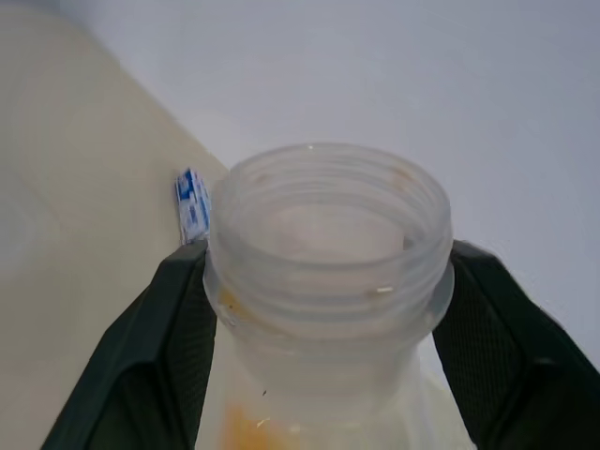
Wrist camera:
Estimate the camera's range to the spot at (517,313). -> About 6.3 cm.
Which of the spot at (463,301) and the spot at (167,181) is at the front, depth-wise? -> The spot at (463,301).
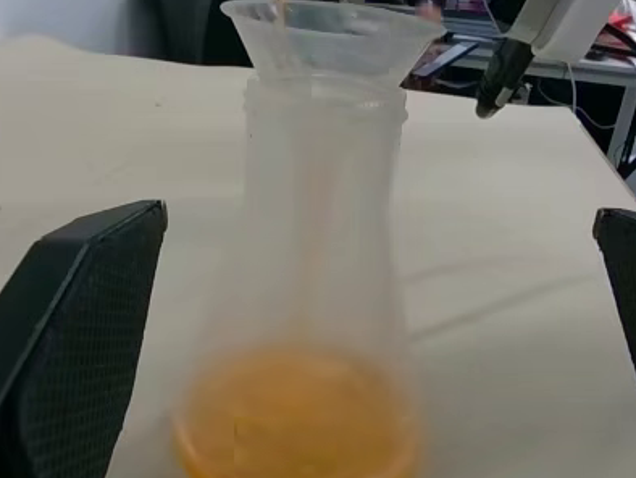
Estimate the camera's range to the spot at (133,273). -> About 8.6 cm.
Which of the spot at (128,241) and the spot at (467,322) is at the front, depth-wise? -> The spot at (128,241).
